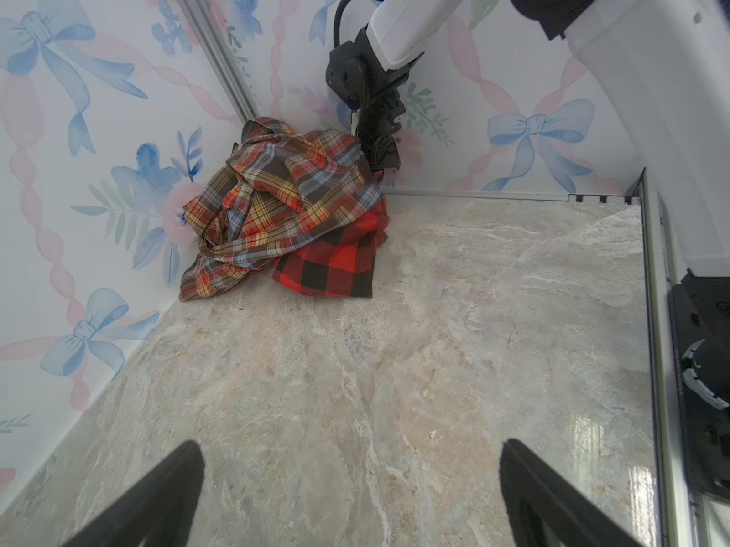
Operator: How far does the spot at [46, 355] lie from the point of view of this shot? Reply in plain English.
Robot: That's 44.8 centimetres.
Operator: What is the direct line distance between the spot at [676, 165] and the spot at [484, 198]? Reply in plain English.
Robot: I'd say 31.3 centimetres.
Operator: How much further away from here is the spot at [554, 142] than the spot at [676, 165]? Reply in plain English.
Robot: 27.7 centimetres behind.
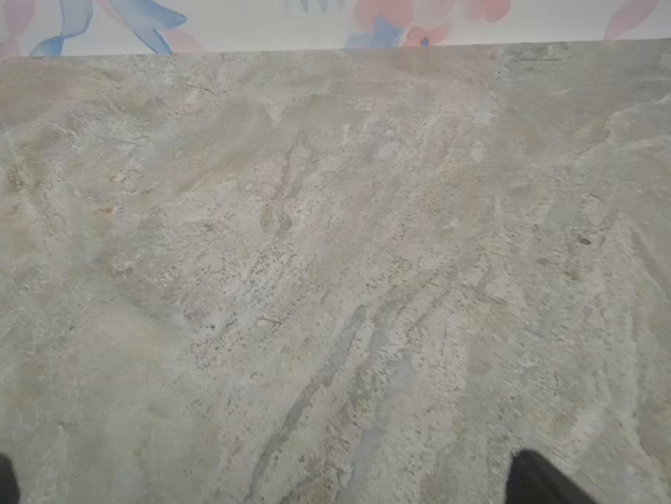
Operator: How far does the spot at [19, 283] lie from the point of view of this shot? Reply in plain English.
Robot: That's 23.9 centimetres.
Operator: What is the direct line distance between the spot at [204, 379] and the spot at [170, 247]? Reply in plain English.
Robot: I'd say 7.9 centimetres.
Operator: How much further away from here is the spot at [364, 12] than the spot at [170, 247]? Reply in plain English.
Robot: 17.5 centimetres behind.
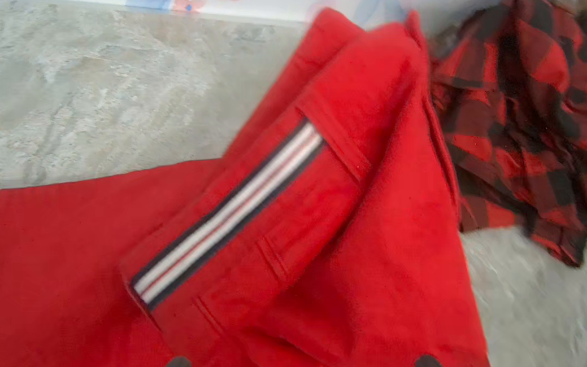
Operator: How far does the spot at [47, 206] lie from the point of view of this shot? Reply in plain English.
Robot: That's 29.1 centimetres.
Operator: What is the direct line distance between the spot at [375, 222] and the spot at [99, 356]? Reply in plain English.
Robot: I'd say 19.3 centimetres.
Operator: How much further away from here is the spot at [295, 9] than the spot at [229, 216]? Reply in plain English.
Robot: 30.8 centimetres behind.
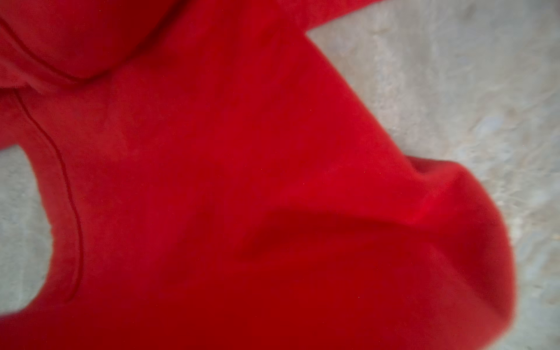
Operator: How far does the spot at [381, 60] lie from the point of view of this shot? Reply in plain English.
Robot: That's 9.9 centimetres.
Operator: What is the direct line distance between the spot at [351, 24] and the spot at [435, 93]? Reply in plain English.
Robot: I'd say 5.3 centimetres.
